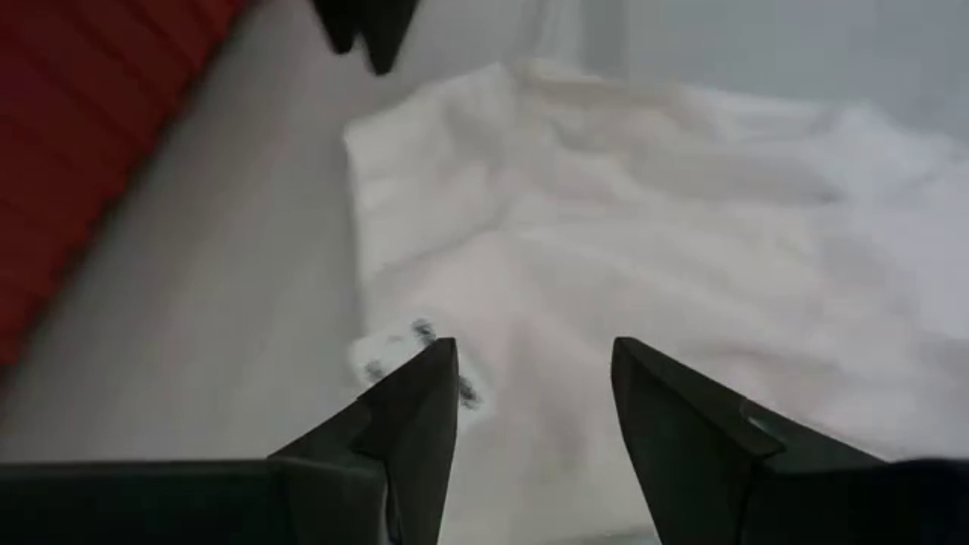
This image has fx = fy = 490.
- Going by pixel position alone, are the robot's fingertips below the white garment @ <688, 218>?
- Yes.
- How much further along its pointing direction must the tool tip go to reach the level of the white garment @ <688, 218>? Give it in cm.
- 9.0 centimeters or so.
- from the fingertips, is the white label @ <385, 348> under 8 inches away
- Yes.
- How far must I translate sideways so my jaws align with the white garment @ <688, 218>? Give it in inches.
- Estimate: 2.6 inches to the right.
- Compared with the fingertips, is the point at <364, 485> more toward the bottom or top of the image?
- The point at <364, 485> is closer to the bottom edge than the fingertips.
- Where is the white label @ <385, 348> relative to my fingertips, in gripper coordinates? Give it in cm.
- Move the gripper 5.1 centimeters to the left, 3.7 centimeters down and 7.5 centimeters forward.
